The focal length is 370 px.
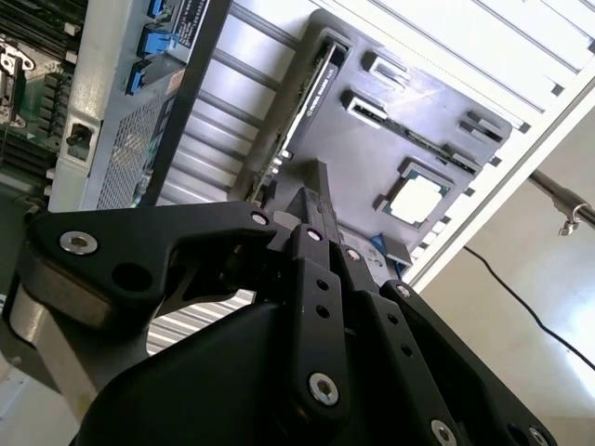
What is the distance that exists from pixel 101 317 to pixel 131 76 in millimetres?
165

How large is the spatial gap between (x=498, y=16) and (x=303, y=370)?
0.36m

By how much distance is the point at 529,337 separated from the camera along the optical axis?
5.773 ft

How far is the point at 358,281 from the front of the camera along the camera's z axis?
0.11m

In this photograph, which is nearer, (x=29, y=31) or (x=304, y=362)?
(x=304, y=362)

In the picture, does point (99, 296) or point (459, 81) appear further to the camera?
point (459, 81)

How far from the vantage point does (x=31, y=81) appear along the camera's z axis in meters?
0.31

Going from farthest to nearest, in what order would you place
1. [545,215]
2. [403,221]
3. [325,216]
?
[545,215], [403,221], [325,216]

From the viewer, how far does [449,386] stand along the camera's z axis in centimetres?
9.3

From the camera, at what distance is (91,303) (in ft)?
0.21

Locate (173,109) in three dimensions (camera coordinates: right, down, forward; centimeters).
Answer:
(-11.0, -10.1, 32.7)

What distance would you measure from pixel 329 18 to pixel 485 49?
0.14 meters

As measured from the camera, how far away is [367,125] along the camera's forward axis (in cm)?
34.9

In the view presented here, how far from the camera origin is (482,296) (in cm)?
161.6

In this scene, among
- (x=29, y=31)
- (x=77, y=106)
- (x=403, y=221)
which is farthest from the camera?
(x=403, y=221)

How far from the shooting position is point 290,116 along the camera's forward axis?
28.4 centimetres

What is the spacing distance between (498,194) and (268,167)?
261mm

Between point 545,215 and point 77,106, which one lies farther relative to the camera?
point 545,215

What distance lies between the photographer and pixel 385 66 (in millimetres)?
302

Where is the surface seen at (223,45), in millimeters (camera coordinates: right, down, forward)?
(-63, -154, 318)

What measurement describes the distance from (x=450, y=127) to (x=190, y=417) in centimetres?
35.6

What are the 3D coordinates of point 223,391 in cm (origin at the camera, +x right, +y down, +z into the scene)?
(-1.2, 2.8, 6.1)

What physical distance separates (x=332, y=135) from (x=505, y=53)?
166 millimetres
